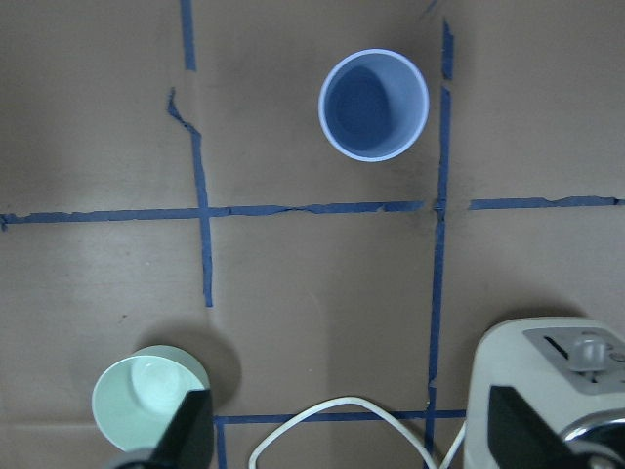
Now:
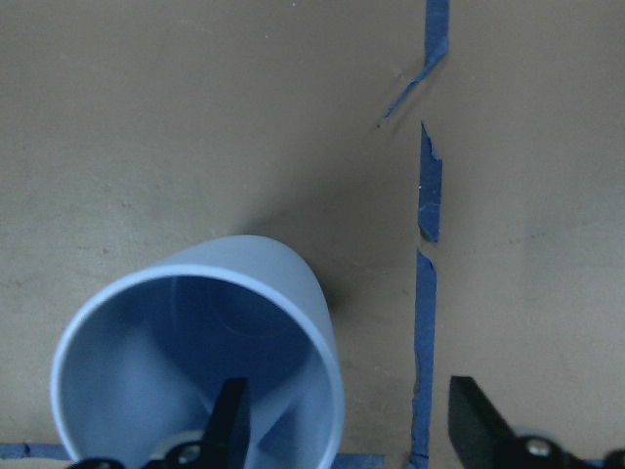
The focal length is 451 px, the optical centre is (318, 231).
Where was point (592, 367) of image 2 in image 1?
[530, 146]
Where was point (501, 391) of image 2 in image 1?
[484, 161]
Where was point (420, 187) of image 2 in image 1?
[442, 50]
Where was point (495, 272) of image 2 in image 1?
[480, 95]
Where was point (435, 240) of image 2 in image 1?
[450, 78]
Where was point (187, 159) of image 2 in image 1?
[323, 38]
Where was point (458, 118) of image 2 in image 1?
[461, 13]
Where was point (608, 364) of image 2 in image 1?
[538, 144]
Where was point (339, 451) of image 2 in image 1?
[399, 200]
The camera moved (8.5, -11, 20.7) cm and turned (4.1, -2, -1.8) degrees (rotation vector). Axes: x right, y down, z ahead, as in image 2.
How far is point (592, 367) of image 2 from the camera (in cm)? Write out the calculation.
Match in image 1: (530, 146)
Lens distortion: small
With the camera's turn undone = (530, 146) rotated by (-4.1, 2, 1.8) degrees = (549, 185)
Shift in y = 185 - 367 = -182 px
Pixels from centre = 185 - 231 = -46 px
Depth = (focal length · move down - pixels from centre · move ahead) / shift = (451 · (-11) - (-46) · 20.7) / (-182) = (-4961 - (-952.2)) / (-182) = -4008.8 / (-182) = 22.0 cm
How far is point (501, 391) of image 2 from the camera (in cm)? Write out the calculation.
Match in image 1: (484, 161)
Lens distortion: small
With the camera's turn undone = (484, 161) rotated by (-4.1, 2, 1.8) degrees = (502, 199)
Shift in y = 199 - 391 = -192 px
Pixels from centre = 199 - 231 = -32 px
Depth = (focal length · move down - pixels from centre · move ahead) / shift = (451 · (-11) - (-32) · 20.7) / (-192) = (-4961 - (-662.4)) / (-192) = -4298.6 / (-192) = 22.4 cm
